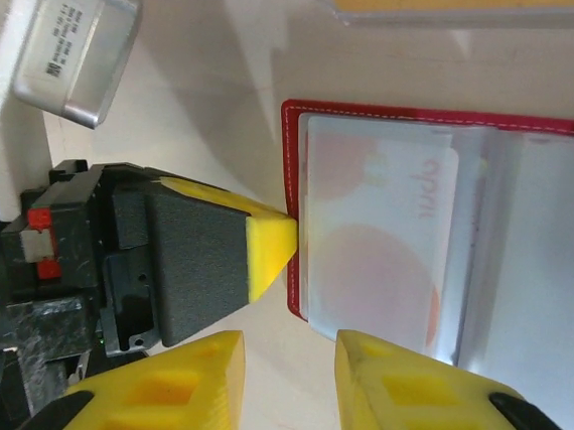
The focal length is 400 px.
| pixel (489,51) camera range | 109 millimetres. |
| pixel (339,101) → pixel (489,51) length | 54 millimetres. |
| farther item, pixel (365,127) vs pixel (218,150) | Pixel (218,150). |
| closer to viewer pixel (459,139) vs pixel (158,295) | Pixel (459,139). |
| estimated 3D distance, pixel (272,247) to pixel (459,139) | 79 millimetres. |
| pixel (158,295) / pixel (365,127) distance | 93 millimetres. |
